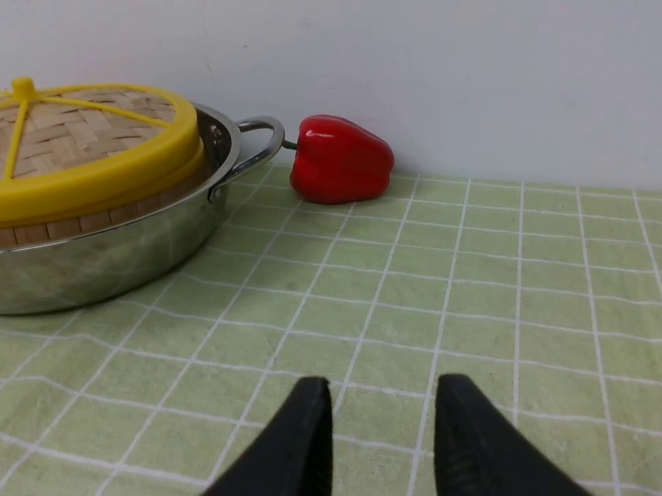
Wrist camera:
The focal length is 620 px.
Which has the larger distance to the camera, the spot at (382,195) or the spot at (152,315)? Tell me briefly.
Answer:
The spot at (382,195).
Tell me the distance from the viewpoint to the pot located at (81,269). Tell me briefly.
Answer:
Roughly 0.385 m.
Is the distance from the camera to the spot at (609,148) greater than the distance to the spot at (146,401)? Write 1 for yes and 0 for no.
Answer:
1
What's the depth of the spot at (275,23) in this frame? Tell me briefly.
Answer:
Roughly 0.539 m.
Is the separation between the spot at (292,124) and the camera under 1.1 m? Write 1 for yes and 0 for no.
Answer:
1
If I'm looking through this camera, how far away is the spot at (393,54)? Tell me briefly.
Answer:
Looks like 0.527 m.
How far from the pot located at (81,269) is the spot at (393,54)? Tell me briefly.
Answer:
About 0.302 m apart.
